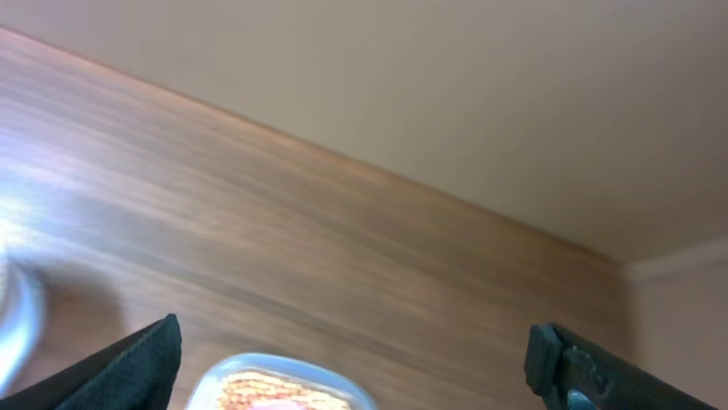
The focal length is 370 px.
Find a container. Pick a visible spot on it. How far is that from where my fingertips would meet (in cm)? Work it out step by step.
Where the fingertips would meet: pixel (359, 339), depth ~ 9.5 cm
Container: pixel (236, 377), depth ~ 33.6 cm
Ahead = object depth - fingertip depth = 33.6 - 9.5 = 24.1 cm
Right of the fingertips ~ -11.4 cm
Down from the fingertips ~ 12.4 cm
Total distance = sqrt(ahead**2 + right**2 + down**2) = sqrt(24.1**2 + (-11.4)**2 + 12.4**2) = 29.4 cm
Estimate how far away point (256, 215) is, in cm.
46.0
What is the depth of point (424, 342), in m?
0.449
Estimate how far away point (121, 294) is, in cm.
37.9
